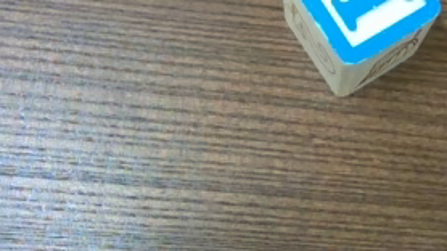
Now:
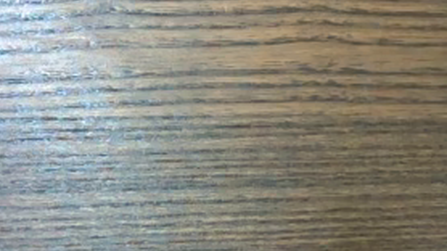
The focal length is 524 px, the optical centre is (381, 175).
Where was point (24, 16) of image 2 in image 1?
out of view
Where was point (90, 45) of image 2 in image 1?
out of view
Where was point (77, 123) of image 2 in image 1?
out of view
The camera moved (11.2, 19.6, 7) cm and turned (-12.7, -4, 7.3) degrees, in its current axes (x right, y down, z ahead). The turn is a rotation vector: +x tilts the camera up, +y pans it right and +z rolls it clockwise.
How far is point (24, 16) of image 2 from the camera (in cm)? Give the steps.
Same point in image 1: out of view, so can't triangulate
Depth ~ 10.6 cm
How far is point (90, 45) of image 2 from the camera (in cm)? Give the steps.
Same point in image 1: out of view, so can't triangulate
Depth ~ 10.8 cm
